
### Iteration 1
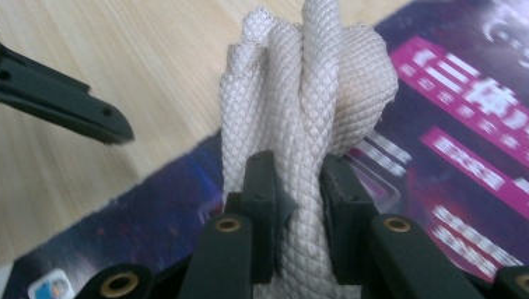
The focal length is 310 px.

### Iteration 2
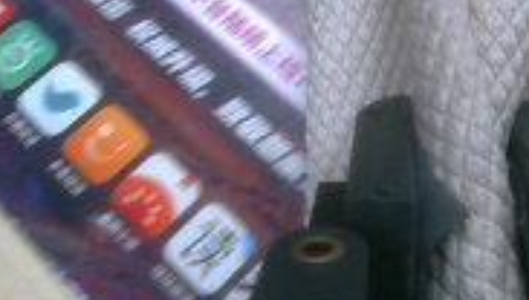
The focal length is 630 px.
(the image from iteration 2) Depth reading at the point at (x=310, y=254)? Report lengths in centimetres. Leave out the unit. 6.7
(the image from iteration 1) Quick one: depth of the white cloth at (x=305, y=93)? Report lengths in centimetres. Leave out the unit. 8.6
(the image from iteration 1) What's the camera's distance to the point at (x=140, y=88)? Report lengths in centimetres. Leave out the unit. 14.8
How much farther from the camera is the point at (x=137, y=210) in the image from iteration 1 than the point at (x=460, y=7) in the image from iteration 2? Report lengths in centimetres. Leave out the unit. 3.6
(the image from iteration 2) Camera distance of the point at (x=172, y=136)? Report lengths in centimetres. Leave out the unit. 12.6
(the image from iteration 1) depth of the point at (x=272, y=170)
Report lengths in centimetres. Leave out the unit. 8.2
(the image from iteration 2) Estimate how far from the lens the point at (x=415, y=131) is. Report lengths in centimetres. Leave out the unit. 8.2
